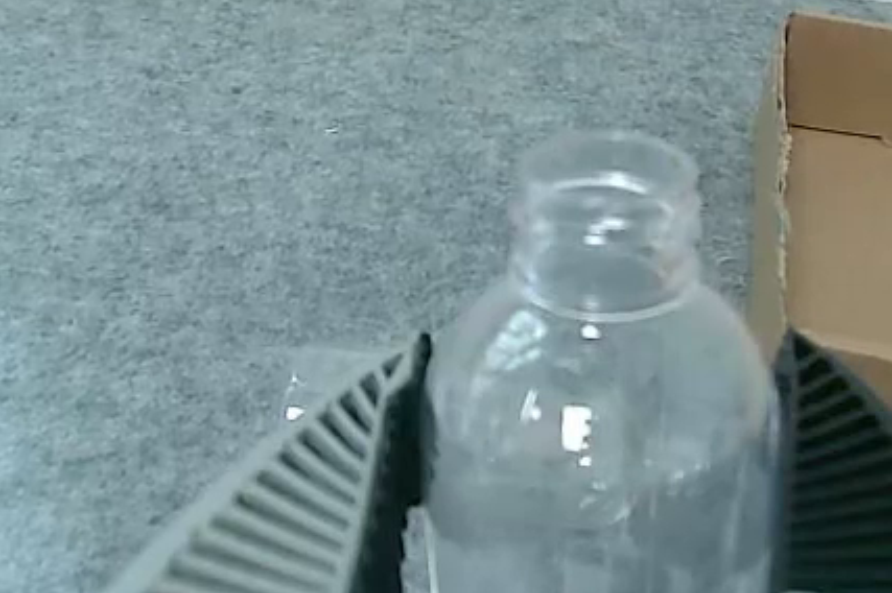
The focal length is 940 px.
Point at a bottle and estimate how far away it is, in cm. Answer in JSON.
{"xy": [602, 427], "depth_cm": 10.5}
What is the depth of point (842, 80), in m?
0.408
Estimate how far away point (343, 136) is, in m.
0.386
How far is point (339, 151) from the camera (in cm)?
38.0
